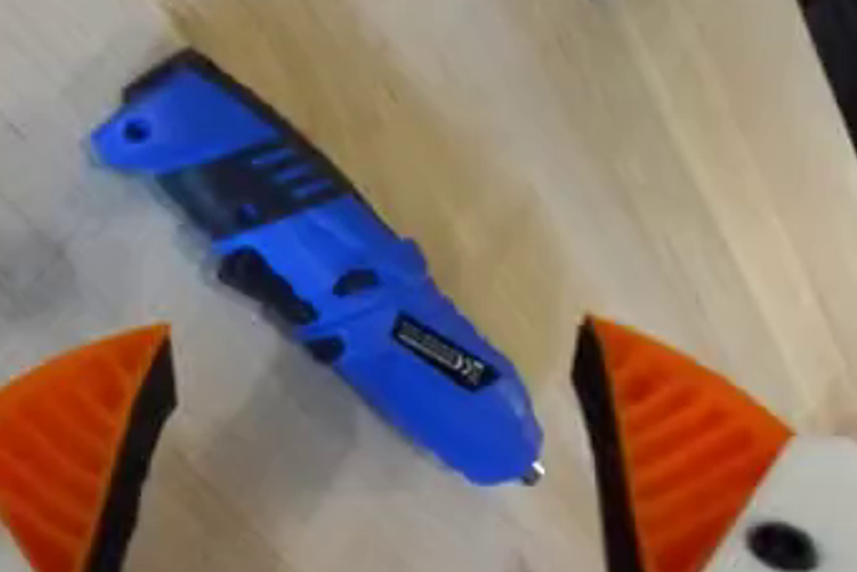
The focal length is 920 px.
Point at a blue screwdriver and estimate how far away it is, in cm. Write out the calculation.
Position in the image: (321, 275)
Edges: (286, 329), (388, 227)
Size in pixels = sqrt((388 - 286)^2 + (329 - 227)^2) = 144 px
Physical size: about 4.6 cm
Depth = focal length * physical size / size in pixels = 920 * 4.6 / 144 = 29.4 cm
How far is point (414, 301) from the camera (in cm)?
30.0
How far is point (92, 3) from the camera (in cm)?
27.7
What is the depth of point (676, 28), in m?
0.444
